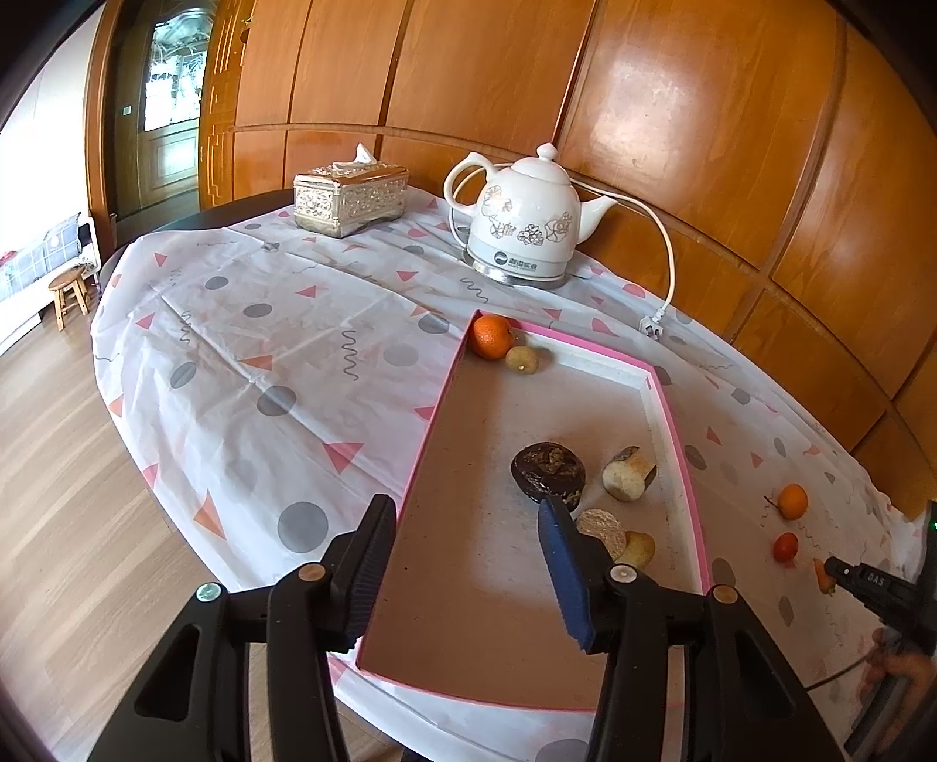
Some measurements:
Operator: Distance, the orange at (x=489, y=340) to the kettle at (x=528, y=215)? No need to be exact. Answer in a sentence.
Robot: Measured in 3D, the distance from the orange at (x=489, y=340) to the kettle at (x=528, y=215) is 8 inches.
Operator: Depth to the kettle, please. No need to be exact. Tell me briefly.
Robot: The camera depth at the kettle is 15 inches.
